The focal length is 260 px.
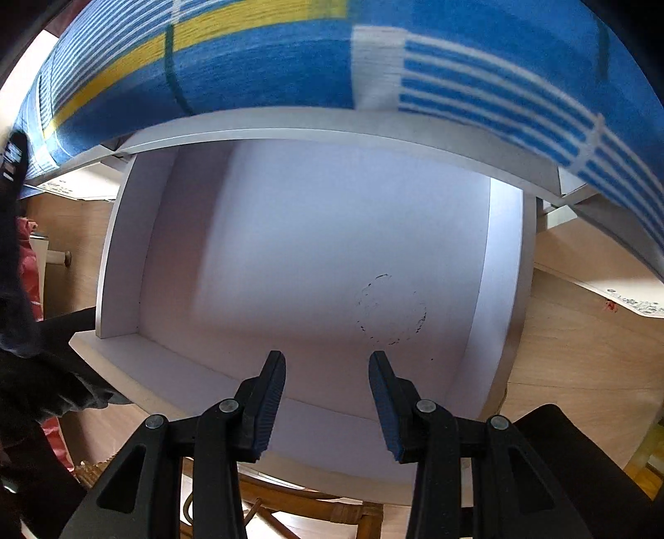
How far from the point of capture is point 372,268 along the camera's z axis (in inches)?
9.74

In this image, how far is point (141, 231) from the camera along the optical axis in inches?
10.85

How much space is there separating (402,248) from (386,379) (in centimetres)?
17.5

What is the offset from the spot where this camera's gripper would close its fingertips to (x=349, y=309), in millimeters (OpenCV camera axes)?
(22, -14, 121)

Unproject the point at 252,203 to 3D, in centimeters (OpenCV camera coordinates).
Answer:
(-8.4, -9.5, 27.0)

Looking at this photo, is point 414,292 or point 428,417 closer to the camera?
point 428,417

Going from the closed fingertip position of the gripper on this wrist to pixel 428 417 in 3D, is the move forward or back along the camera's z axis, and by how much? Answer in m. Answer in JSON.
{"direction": "back", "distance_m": 0.059}

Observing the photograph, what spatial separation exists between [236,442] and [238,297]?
8.67 inches

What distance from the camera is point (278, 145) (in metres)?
0.266

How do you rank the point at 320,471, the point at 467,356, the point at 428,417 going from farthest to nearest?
the point at 467,356 → the point at 320,471 → the point at 428,417

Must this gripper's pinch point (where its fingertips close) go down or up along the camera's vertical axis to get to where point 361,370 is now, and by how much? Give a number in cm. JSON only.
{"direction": "down", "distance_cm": 4.7}

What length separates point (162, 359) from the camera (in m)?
0.255

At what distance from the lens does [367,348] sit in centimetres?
24.6

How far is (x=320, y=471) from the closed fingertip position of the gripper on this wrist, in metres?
0.103

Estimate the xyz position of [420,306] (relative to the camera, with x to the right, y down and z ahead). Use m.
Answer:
(0.092, 0.019, 0.237)

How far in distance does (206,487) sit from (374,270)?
22.8 cm

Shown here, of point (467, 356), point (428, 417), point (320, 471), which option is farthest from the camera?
point (467, 356)

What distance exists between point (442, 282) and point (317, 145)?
0.201 meters

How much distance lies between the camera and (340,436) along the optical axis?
0.672ft

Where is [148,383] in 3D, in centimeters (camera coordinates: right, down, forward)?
(-17.4, 9.4, 19.2)

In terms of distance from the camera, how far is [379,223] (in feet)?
0.810

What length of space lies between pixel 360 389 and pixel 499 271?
0.178 m

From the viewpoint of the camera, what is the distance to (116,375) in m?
0.183

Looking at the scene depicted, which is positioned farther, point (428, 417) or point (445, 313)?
point (445, 313)

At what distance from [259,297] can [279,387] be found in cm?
17.7

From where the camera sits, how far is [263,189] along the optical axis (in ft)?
0.880
